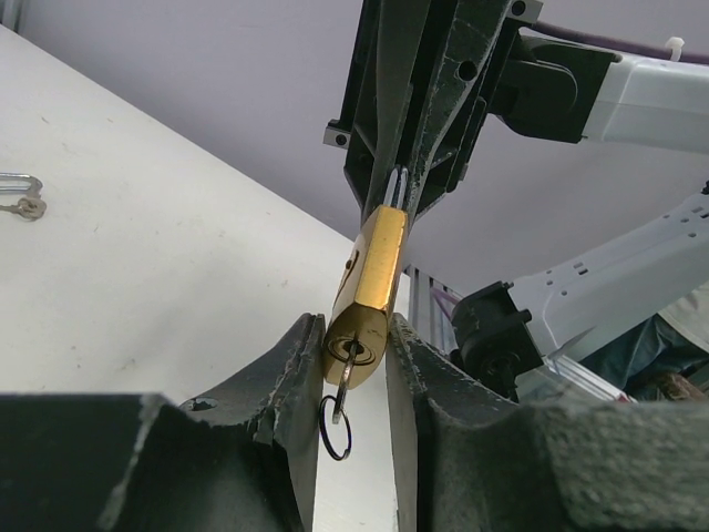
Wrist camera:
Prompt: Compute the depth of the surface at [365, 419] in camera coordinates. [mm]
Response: 406 millimetres.

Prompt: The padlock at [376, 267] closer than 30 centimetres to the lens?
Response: Yes.

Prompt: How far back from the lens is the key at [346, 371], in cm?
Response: 12 centimetres.

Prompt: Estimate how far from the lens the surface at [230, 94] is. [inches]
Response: 26 inches.

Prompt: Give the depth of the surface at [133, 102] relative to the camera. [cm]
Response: 67 centimetres.

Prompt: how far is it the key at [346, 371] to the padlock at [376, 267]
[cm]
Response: 3 centimetres.

